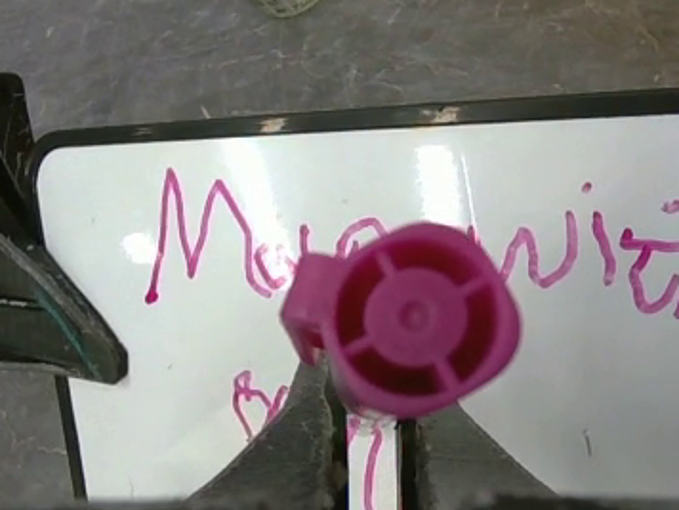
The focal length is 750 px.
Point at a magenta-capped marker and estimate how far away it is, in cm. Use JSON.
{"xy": [414, 319], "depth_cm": 6.4}
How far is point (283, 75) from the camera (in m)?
0.438
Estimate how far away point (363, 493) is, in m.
0.223
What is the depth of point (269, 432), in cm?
10.3
